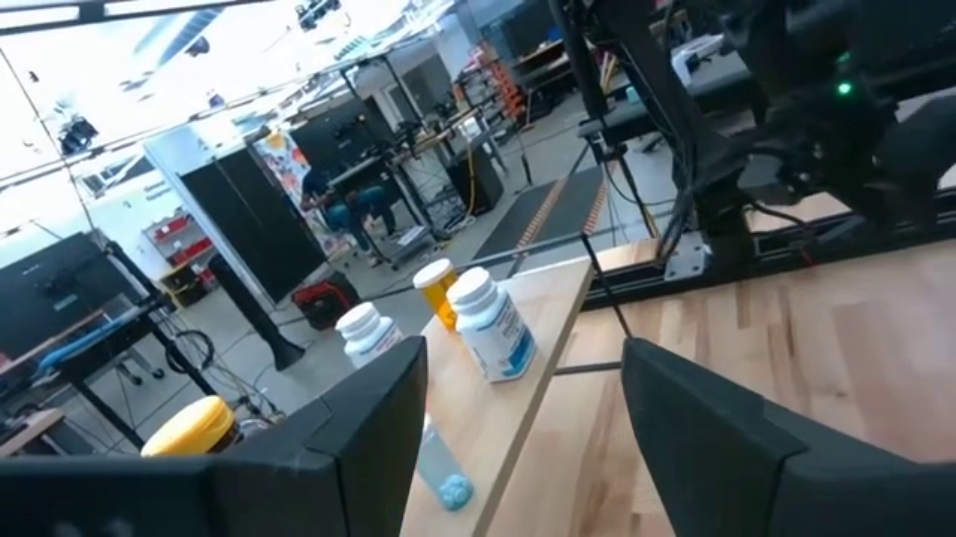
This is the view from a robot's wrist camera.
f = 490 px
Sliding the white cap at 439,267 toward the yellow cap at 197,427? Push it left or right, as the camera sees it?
Left
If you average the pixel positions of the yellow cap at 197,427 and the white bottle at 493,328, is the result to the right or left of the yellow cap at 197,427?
Right
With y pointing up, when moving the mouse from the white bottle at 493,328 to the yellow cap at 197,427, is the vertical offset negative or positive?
Negative
